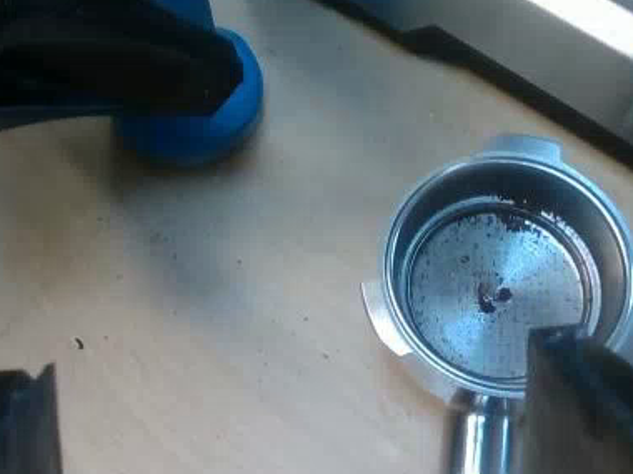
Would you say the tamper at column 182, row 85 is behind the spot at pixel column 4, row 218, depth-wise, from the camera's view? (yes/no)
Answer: no
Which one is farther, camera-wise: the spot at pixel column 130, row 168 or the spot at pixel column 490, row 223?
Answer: spot at pixel column 130, row 168
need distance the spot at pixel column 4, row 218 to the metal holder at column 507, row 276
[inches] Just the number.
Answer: 6.3
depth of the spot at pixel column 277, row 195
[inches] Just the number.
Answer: 12.6
